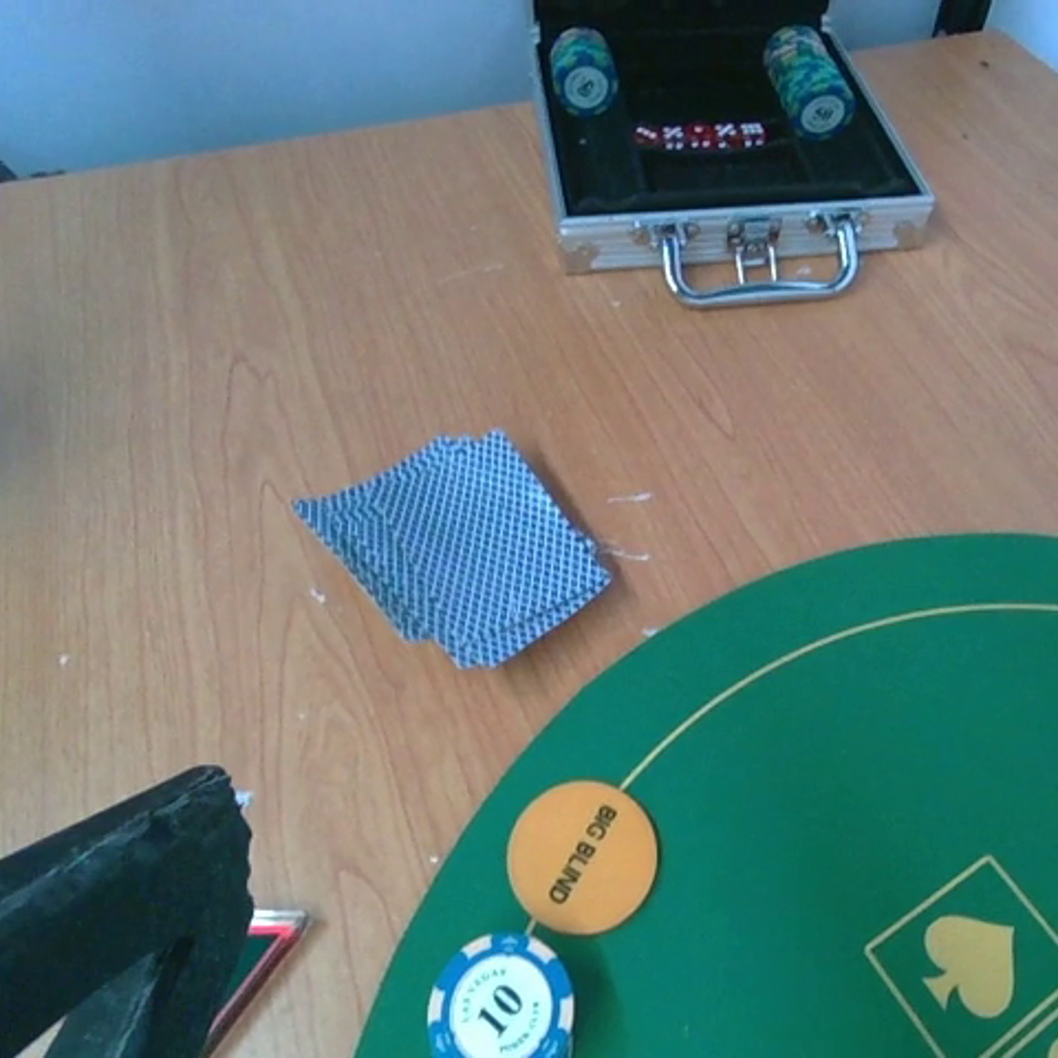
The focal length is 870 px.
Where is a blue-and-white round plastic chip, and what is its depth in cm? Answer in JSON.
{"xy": [503, 997], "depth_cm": 23.8}
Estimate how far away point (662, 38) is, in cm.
56.6
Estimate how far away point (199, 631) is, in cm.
33.2
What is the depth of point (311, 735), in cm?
30.9
